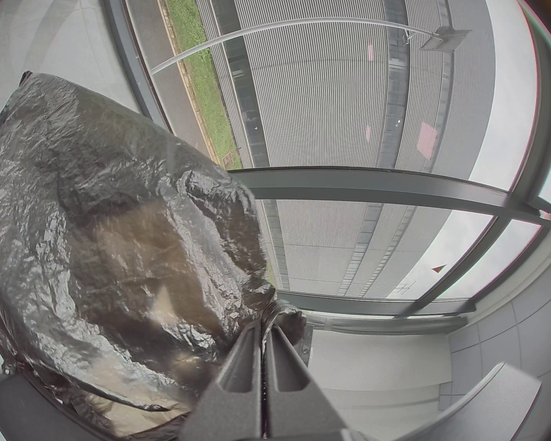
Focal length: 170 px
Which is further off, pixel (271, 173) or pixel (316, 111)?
pixel (271, 173)
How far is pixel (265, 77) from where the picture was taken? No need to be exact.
581 mm
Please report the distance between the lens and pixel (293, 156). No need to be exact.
811 mm
